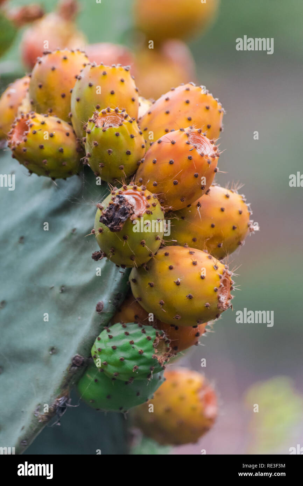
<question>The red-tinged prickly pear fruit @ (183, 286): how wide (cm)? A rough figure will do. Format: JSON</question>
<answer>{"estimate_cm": 5}</answer>
